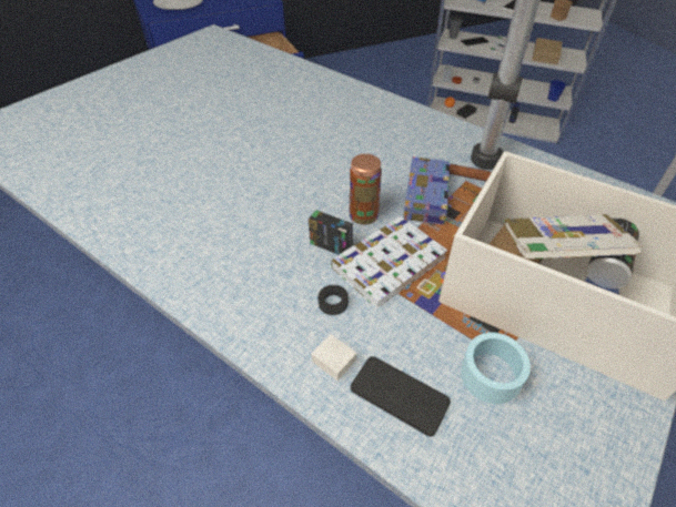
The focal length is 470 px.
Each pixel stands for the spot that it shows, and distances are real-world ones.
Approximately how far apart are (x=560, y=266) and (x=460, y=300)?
0.788 feet

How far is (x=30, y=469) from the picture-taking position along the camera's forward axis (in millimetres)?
1455

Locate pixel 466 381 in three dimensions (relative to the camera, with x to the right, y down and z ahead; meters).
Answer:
(0.201, 0.197, 0.720)

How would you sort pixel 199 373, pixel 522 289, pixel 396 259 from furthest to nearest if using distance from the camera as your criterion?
pixel 199 373 → pixel 396 259 → pixel 522 289

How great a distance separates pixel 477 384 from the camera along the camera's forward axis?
0.694 metres

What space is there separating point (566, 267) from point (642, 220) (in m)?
0.156

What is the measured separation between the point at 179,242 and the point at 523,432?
2.308ft

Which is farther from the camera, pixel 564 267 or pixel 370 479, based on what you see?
pixel 370 479

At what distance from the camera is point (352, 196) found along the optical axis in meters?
0.930

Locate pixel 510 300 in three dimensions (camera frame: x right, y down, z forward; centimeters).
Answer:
(27.8, 7.5, 74.1)

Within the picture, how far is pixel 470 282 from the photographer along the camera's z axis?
0.764 m

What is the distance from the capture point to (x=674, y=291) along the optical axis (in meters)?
0.830

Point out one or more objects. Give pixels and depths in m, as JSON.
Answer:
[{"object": "block", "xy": [334, 357], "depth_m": 0.742}, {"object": "box", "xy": [427, 191], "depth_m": 0.986}]

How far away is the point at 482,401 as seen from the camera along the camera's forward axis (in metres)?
0.715

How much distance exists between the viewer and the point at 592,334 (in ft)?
2.283

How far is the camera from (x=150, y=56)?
1496 millimetres

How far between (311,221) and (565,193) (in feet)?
1.565

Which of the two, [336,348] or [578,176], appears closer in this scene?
[336,348]
